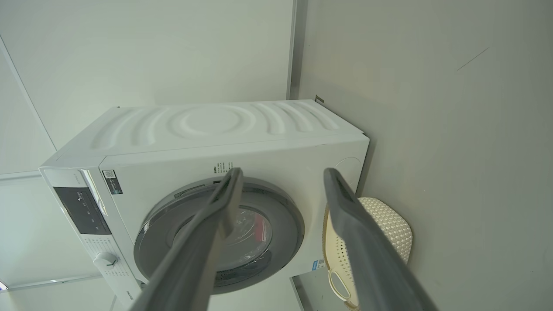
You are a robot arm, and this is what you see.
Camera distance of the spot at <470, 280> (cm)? 38.4 centimeters
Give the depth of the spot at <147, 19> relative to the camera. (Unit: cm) 83.7 centimeters
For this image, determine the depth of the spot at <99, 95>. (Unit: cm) 89.6 centimeters
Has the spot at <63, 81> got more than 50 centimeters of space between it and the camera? yes
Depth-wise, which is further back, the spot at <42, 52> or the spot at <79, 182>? the spot at <42, 52>
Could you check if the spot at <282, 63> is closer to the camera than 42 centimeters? no
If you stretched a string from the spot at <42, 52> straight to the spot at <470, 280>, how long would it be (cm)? 144.2 centimeters
